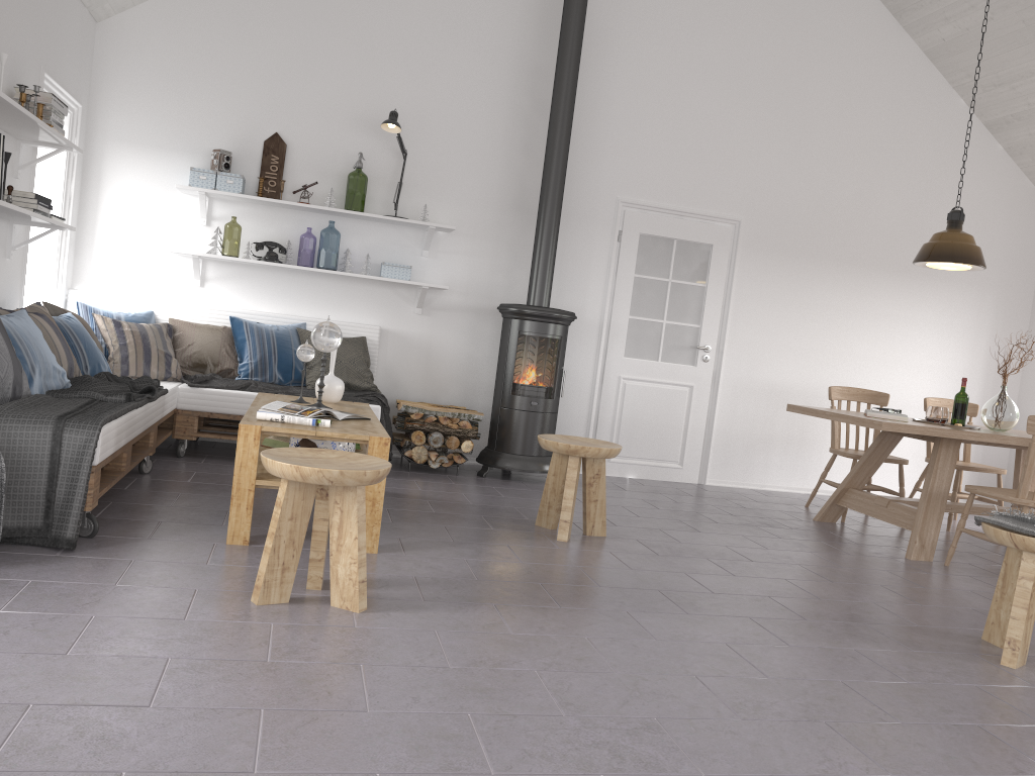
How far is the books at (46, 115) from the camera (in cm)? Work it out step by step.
Edge pixels: (24, 105), (65, 117)
Actual size ~ 21.3 cm
Size in pixels = sqrt((65 - 24)**2 + (117 - 105)**2) = 43 px
Focal length ~ 900 px
Depth = focal length * actual size / size in pixels = 900 * 21.3 / 43 = 445.8 cm
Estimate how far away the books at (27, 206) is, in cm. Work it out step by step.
Edge pixels: (8, 204), (51, 209)
Actual size ~ 21.0 cm
Size in pixels = sqrt((51 - 8)**2 + (209 - 204)**2) = 43 px
Depth = focal length * actual size / size in pixels = 900 * 21.0 / 43 = 439.5 cm
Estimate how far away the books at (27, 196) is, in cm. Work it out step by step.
Edge pixels: (7, 193), (51, 205)
Actual size ~ 22.1 cm
Size in pixels = sqrt((51 - 7)**2 + (205 - 193)**2) = 46 px
Depth = focal length * actual size / size in pixels = 900 * 22.1 / 46 = 432.4 cm
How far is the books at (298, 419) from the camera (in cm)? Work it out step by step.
Edge pixels: (256, 414), (331, 423)
Actual size ~ 32.0 cm
Size in pixels = sqrt((331 - 256)**2 + (423 - 414)**2) = 76 px
Depth = focal length * actual size / size in pixels = 900 * 32.0 / 76 = 378.9 cm
